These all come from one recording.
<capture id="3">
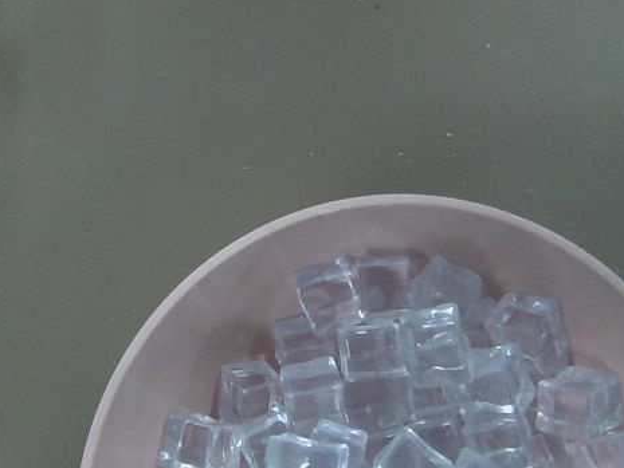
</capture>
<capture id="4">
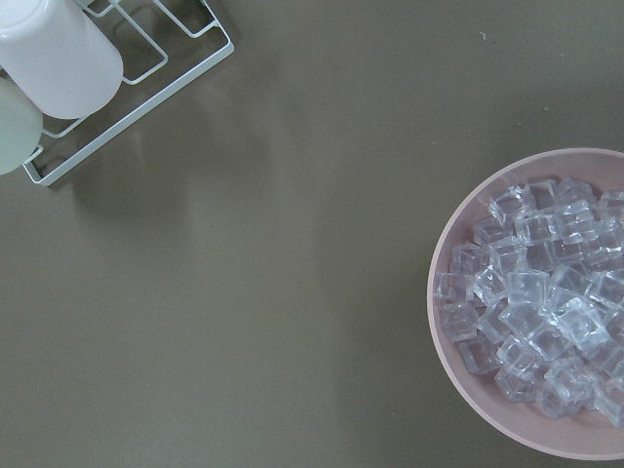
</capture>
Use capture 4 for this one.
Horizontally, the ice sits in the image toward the right.
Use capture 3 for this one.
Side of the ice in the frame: right.
